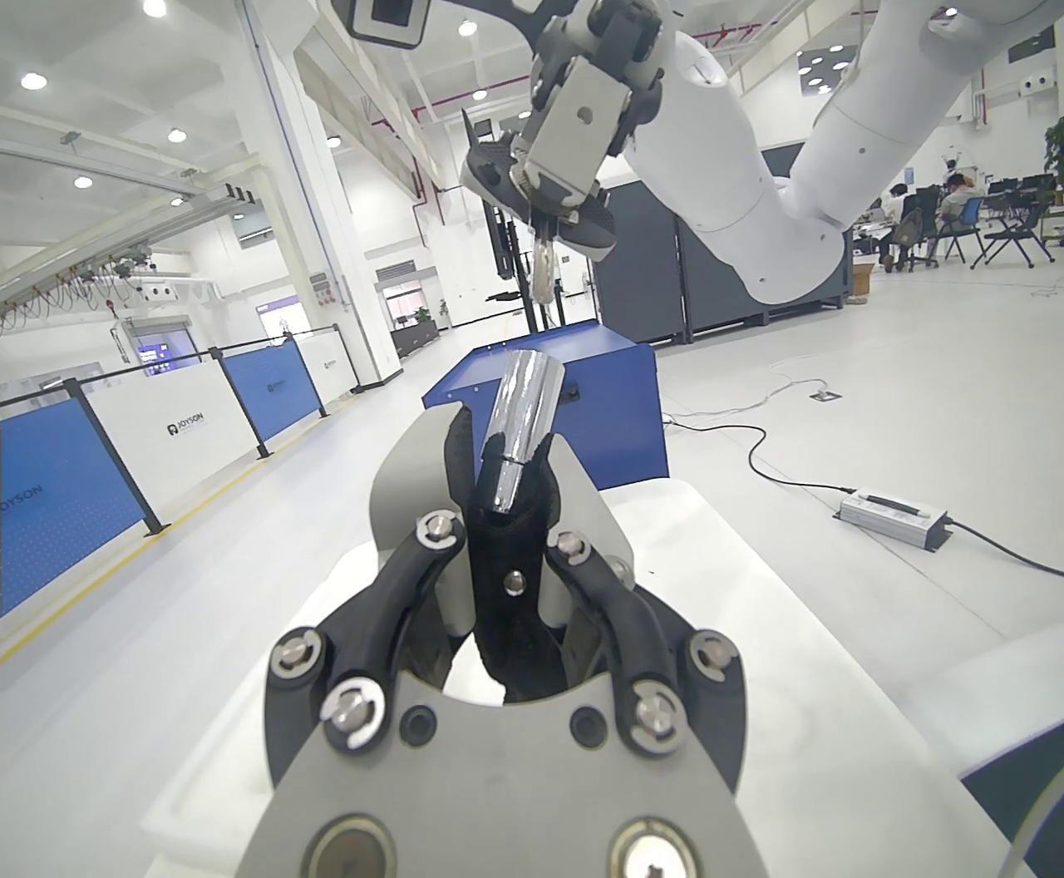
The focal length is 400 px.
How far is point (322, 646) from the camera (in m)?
0.071
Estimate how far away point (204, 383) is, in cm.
360.4
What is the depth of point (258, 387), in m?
4.307
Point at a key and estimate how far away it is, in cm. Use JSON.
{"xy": [544, 263], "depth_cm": 13.2}
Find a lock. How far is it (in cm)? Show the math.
Position in the image: (515, 432)
Endpoints: (489, 424), (543, 438)
Apparent size = √((543 - 489)² + (438 - 424)²) = 56 px
Real size ≈ 1.8 cm
Depth = focal length × real size / apparent size = 400 × 1.8 / 56 = 12.9 cm
